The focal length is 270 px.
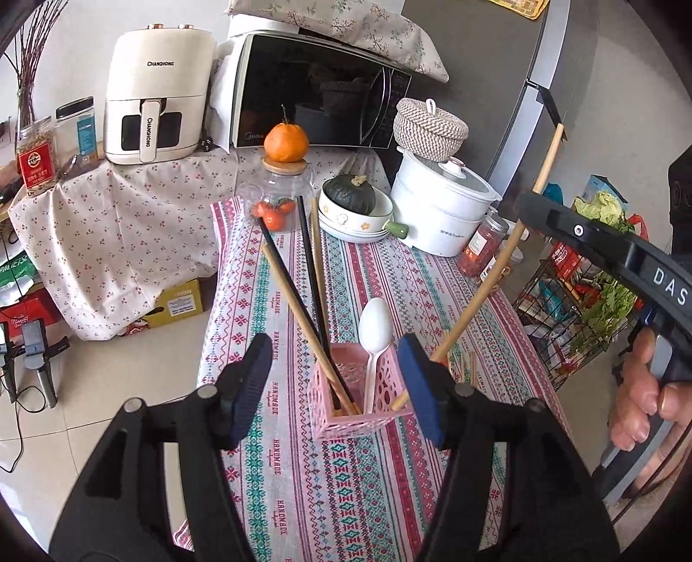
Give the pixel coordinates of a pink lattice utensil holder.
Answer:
(355, 402)

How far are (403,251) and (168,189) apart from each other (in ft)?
1.703

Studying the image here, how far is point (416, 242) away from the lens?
54.5 cm

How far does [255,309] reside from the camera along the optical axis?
35.4 cm

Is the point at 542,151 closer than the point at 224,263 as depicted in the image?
No

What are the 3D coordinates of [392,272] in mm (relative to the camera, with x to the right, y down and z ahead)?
(109, 1, 490)

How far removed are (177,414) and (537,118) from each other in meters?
0.839

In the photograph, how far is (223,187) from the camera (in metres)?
0.550

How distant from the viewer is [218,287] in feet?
1.303

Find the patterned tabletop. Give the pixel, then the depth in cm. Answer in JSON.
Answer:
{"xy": [277, 471], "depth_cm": 21.0}

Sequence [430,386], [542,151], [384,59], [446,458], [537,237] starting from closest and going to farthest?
1. [430,386]
2. [446,458]
3. [384,59]
4. [542,151]
5. [537,237]

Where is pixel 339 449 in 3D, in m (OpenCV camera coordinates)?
(0.006, 0.194, 0.244)

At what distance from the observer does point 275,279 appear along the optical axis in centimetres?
40.3

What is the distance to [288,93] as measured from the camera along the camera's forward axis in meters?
0.441

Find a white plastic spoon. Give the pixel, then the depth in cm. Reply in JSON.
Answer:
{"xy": [375, 329], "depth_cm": 23.0}

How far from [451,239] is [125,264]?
28.48 inches

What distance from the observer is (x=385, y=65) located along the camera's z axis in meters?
0.492

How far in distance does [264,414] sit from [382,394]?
0.426 ft

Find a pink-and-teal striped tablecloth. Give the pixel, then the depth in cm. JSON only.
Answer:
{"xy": [389, 277], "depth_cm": 47.8}

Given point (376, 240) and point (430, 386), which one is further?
point (376, 240)

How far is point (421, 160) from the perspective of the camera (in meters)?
0.504
